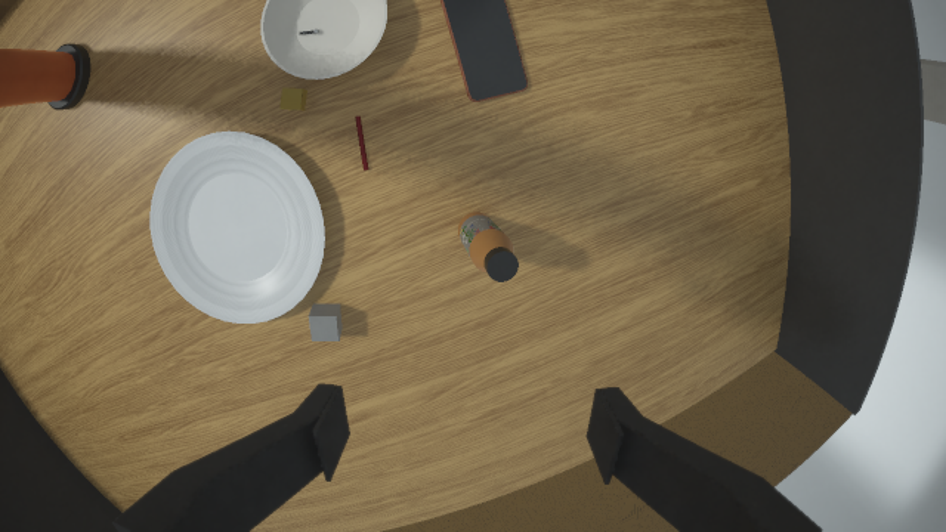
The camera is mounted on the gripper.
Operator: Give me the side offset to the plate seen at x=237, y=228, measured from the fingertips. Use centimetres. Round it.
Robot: Best guess: 28cm left.
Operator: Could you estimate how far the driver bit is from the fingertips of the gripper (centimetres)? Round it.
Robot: About 36cm.
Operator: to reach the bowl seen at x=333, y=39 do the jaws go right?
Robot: No
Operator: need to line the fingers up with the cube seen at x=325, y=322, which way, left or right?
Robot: Pretty sure it's left.
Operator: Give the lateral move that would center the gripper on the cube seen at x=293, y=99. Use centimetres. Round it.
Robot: I'd say 18cm left.
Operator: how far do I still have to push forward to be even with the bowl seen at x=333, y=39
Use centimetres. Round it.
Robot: Approximately 31cm.
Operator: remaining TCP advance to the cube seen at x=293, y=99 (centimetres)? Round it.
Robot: Still 29cm.
